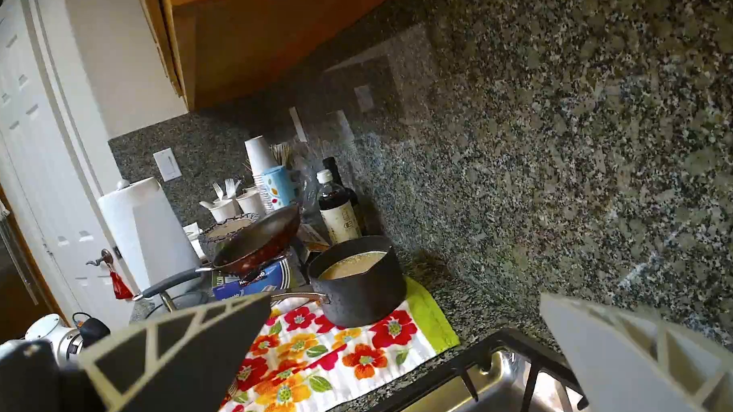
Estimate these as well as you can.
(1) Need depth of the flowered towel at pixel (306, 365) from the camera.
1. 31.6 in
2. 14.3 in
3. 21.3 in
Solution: 3.
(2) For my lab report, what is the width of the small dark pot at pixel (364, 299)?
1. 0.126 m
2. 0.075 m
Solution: 1.
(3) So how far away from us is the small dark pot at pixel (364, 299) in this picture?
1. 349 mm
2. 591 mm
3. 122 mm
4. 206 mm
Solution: 2.
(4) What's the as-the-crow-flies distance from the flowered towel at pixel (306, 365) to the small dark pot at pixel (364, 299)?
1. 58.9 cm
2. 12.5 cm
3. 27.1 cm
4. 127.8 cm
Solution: 2.
